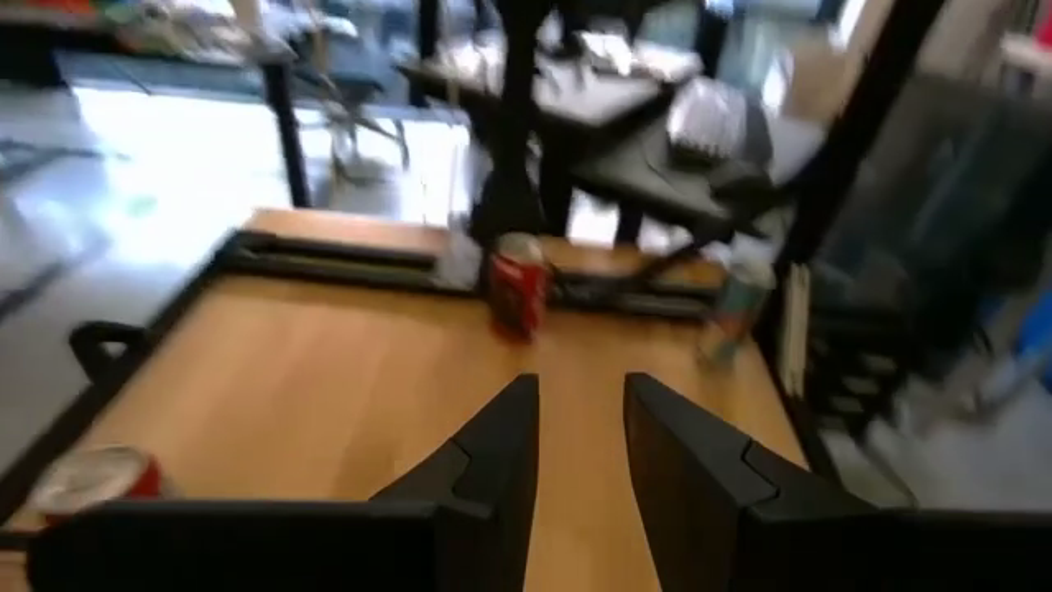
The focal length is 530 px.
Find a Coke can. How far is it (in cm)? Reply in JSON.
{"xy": [96, 476], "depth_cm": 33.6}
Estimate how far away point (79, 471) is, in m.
0.34
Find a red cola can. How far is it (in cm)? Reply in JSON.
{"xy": [516, 295], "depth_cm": 60.0}
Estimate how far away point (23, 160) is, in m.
2.52
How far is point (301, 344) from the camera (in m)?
0.61
